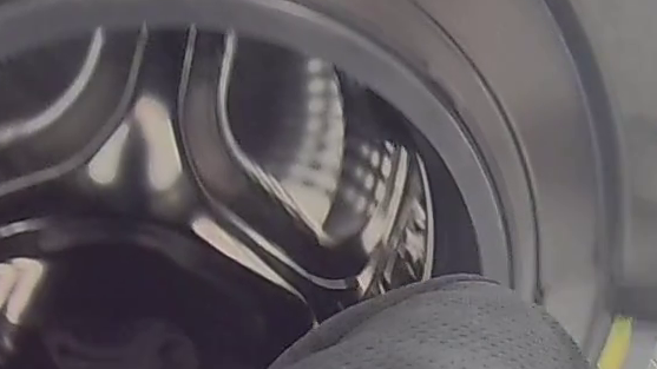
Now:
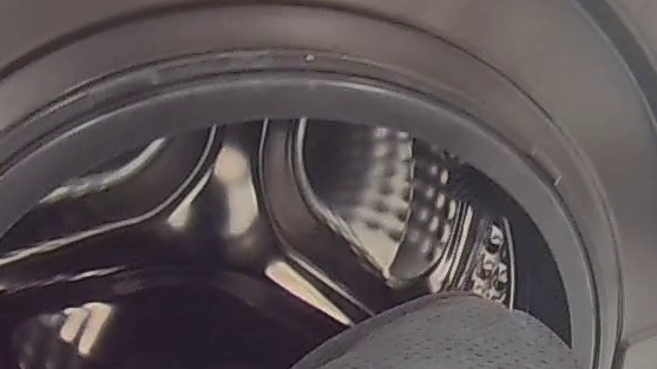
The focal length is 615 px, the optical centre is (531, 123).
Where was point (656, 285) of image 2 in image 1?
[576, 227]
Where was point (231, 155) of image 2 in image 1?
[151, 101]
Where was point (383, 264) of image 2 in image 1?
[316, 223]
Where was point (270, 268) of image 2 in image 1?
[196, 223]
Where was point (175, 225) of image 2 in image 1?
[98, 178]
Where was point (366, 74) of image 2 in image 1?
out of view
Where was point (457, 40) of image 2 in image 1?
out of view
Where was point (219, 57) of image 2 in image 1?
out of view
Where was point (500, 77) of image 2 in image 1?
out of view
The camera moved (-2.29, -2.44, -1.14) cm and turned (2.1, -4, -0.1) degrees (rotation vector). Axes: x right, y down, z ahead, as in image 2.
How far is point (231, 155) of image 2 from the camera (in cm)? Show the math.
Match in image 1: (151, 101)
Lens distortion: too large to triangulate
Depth ≈ 46.1 cm
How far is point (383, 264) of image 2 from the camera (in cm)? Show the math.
Match in image 1: (316, 223)
Lens distortion: too large to triangulate
Depth ≈ 56.0 cm
